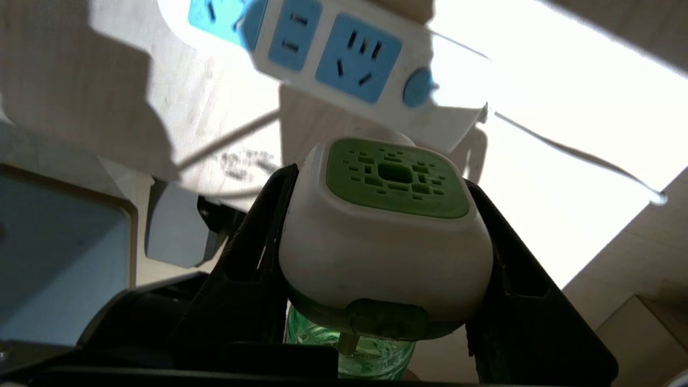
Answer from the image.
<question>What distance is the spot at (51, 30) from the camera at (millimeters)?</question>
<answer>202 millimeters</answer>
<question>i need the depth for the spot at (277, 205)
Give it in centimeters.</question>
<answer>9.5 centimeters</answer>
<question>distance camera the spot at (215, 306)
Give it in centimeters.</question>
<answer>6.8 centimeters</answer>
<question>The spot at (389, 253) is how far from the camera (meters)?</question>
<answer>0.075 meters</answer>
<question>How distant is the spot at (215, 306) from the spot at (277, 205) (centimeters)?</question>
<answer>3.4 centimeters</answer>
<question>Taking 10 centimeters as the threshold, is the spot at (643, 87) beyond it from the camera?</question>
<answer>Yes</answer>
